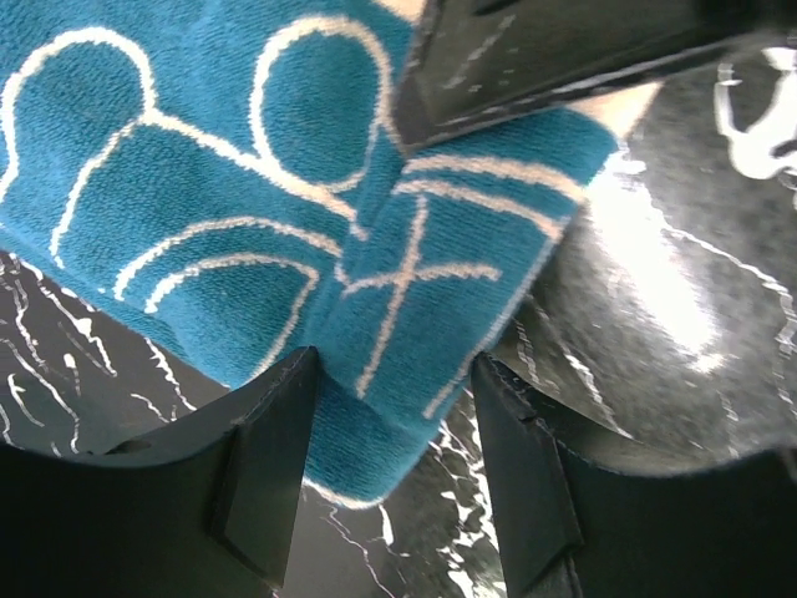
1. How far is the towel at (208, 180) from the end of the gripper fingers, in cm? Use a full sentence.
The towel at (208, 180) sits 7.9 centimetres from the gripper's fingertips.
